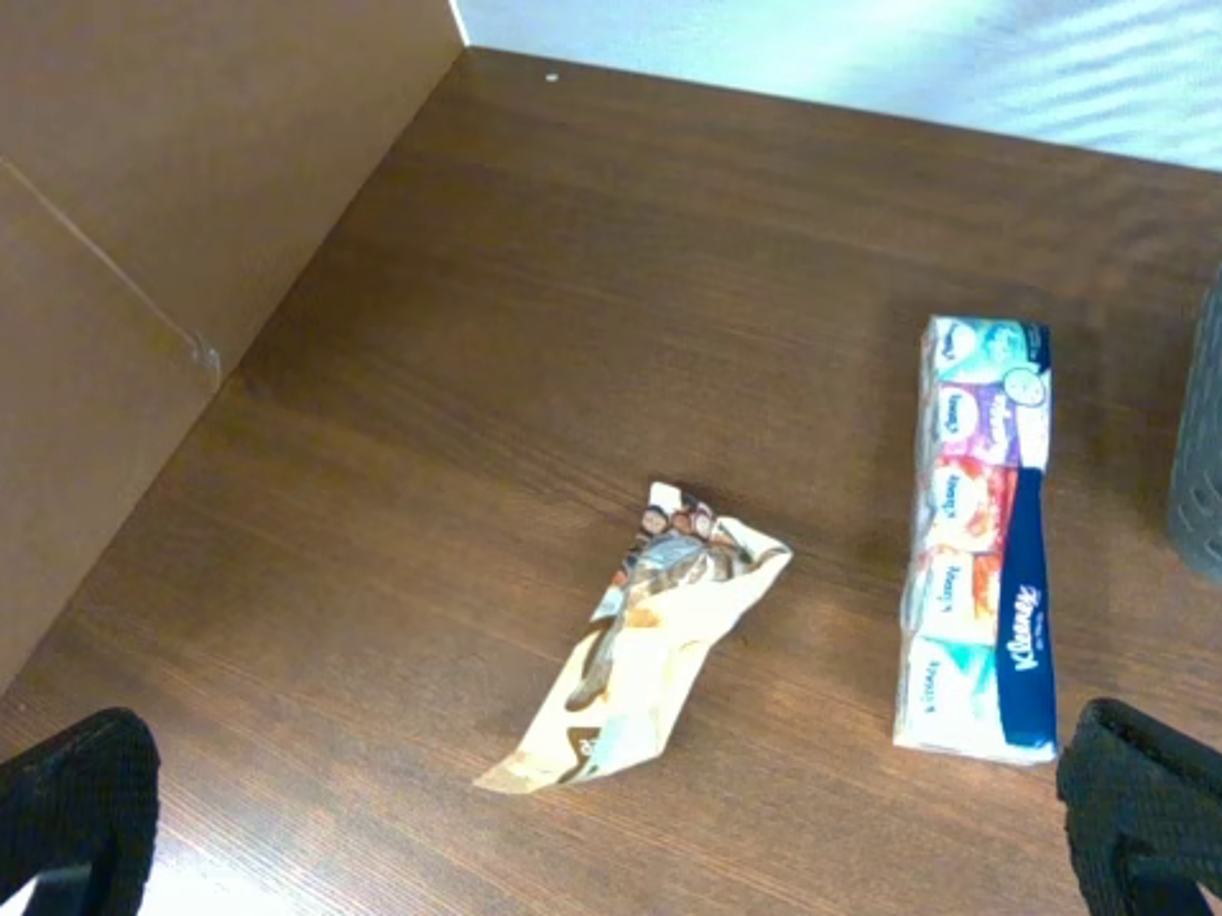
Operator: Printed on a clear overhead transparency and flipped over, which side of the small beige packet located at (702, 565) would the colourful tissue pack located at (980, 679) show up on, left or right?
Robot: left
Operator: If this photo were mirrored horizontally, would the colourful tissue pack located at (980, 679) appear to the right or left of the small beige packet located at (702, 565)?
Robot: left
